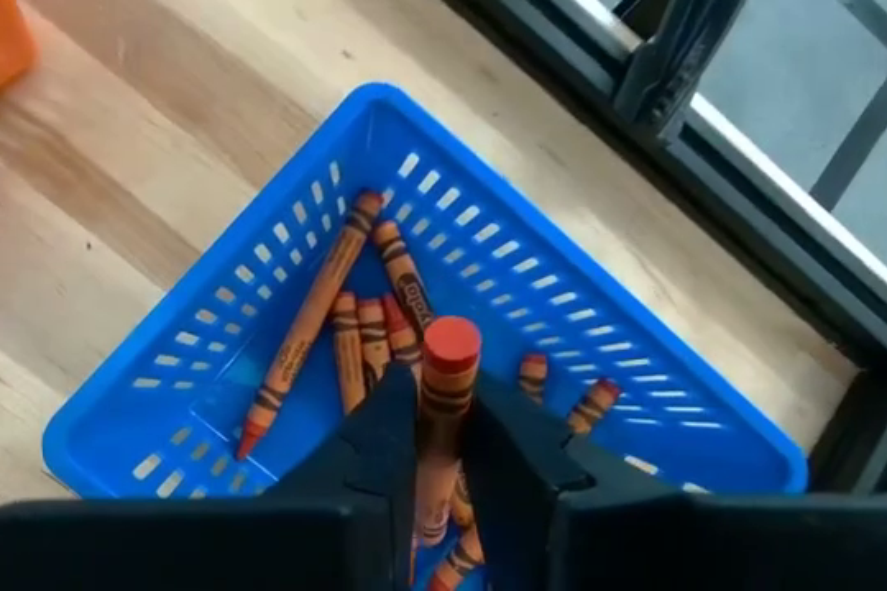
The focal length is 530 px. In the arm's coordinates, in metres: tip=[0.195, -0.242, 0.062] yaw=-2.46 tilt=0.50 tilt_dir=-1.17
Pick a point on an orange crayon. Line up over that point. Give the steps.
Orange crayon: pixel (401, 268)
Spot straight below the gripper: (396, 374)
Gap right in the image ≈ 0.001 m
Gap up in the image ≈ 0.034 m
Image right, in the arm's axes = (cos(yaw), sin(yaw)) = (cos(-2.46), sin(-2.46)) = (-0.777, -0.630)
Image up, in the arm's axes = (-sin(yaw), cos(yaw)) = (0.630, -0.777)
Move = gap right × image right + gap up × image up = 0.001 × (-0.777, -0.630) + 0.034 × (0.630, -0.777) = (0.021, -0.027) m
New position = tip + move = (0.195, -0.242) + (0.021, -0.027) = (0.216, -0.269) m
Distance to move = √(0.021² + (-0.027)²) = 0.034 m
Lined up to begin with (within 0.02 m)? 0.034 ≥ 0.02, so no
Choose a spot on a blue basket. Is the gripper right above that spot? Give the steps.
Blue basket: pixel (142, 435)
Spot straight below the gripper: (396, 374)
Gap right in the image ≈ -0.070 m
Gap up in the image ≈ -0.015 m
Image right, in the arm's axes = (cos(yaw), sin(yaw)) = (cos(-2.46), sin(-2.46)) = (-0.777, -0.630)
Image up, in the arm's axes = (-sin(yaw), cos(yaw)) = (0.630, -0.777)
Move = gap right × image right + gap up × image up = -0.070 × (-0.777, -0.630) + (-0.015) × (0.630, -0.777) = (0.045, 0.056) m
New position = tip + move = (0.195, -0.242) + (0.045, 0.056) = (0.240, -0.186) m
Distance to move = √(0.045² + 0.056²) = 0.072 m
Lined up (within 0.02 m)? 0.072 ≥ 0.02, so no
